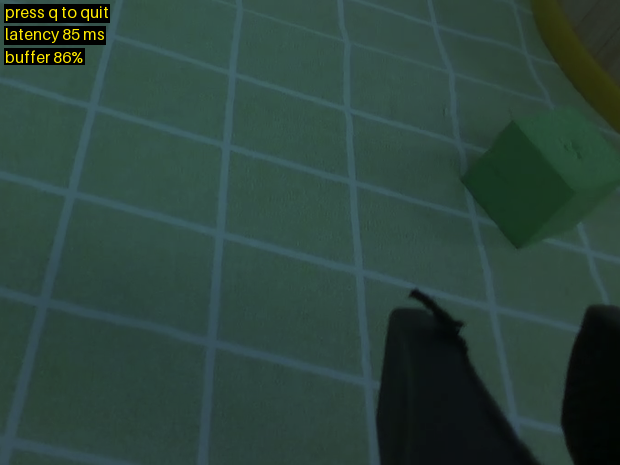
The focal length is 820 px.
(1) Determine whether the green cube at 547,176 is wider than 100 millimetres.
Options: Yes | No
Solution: No
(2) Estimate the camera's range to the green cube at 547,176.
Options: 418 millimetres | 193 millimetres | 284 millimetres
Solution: 284 millimetres
